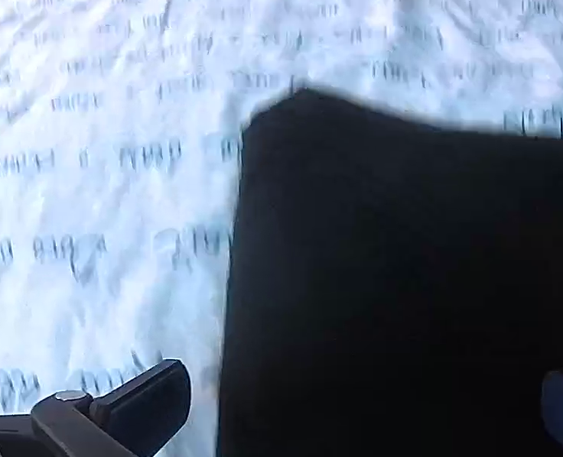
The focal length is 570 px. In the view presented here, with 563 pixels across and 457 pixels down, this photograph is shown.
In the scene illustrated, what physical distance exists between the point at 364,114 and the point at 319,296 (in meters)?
0.114

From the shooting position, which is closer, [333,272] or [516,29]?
[333,272]

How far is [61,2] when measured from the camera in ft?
1.676

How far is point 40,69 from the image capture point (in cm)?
38.1

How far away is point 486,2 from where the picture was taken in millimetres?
428

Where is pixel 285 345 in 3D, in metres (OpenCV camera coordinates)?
(0.001, 0.036, 0.176)

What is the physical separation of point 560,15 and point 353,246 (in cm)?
33.6

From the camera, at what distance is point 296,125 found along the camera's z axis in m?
0.265

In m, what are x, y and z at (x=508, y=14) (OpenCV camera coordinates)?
(0.175, -0.172, 0.404)

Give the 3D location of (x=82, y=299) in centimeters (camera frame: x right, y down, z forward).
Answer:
(-7.8, 2.7, 21.1)

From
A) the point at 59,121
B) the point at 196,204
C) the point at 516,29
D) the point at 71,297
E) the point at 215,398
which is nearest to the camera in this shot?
the point at 215,398

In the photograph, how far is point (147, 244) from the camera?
231mm

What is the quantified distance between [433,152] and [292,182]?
2.57 inches

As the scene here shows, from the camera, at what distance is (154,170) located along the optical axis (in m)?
0.270

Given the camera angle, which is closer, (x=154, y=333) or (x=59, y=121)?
(x=154, y=333)

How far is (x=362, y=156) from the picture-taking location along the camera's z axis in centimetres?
24.8

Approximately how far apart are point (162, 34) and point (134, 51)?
31 mm

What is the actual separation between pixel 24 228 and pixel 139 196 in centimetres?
5.7

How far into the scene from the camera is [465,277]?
0.627ft

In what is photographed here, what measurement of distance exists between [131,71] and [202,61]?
4.8cm

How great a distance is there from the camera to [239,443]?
0.501 feet

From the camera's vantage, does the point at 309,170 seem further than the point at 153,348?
Yes

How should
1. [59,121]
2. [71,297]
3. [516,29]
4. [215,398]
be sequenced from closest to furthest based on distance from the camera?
[215,398]
[71,297]
[59,121]
[516,29]
